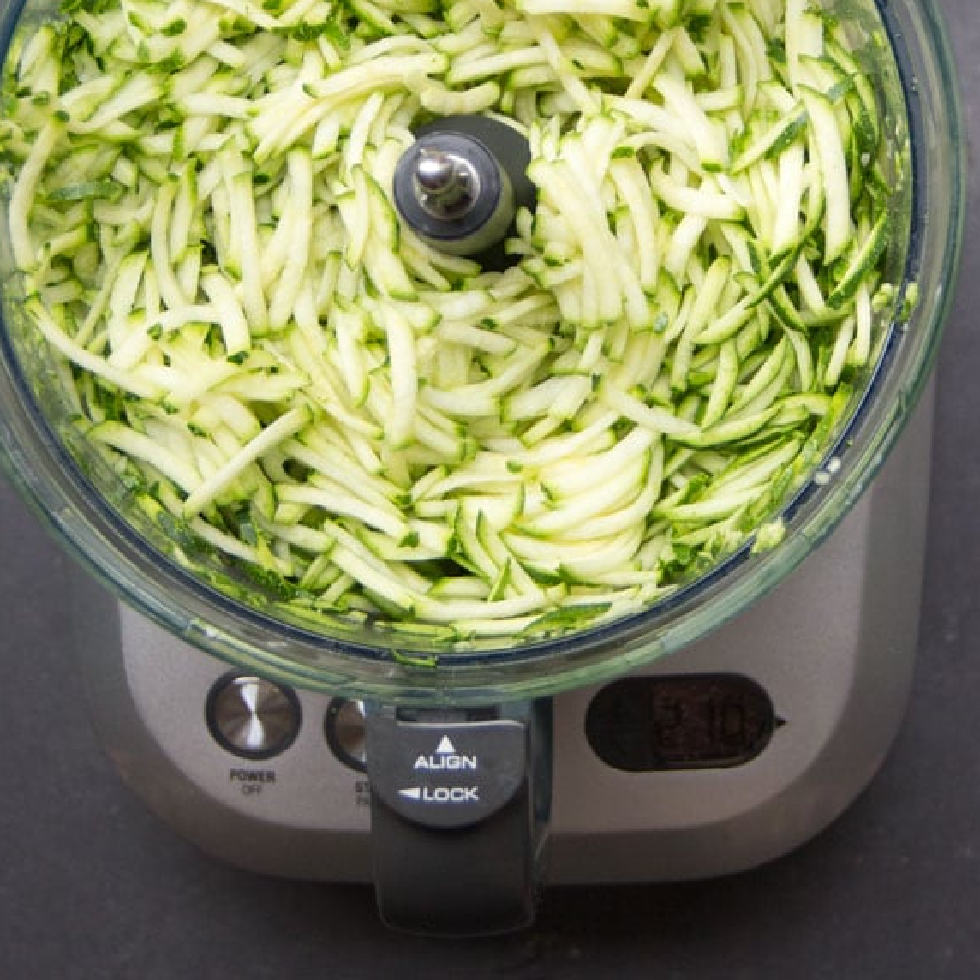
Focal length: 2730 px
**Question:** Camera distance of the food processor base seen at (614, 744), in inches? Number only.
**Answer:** 27.5

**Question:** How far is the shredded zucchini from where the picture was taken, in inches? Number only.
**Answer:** 24.6

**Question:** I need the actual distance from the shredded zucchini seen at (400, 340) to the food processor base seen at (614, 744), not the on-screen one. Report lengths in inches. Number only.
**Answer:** 5.5

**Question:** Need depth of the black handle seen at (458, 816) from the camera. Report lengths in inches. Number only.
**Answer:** 23.0

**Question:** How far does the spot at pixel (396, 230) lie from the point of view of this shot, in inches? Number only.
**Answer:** 24.9

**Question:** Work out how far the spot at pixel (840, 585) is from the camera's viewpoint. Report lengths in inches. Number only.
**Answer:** 27.1

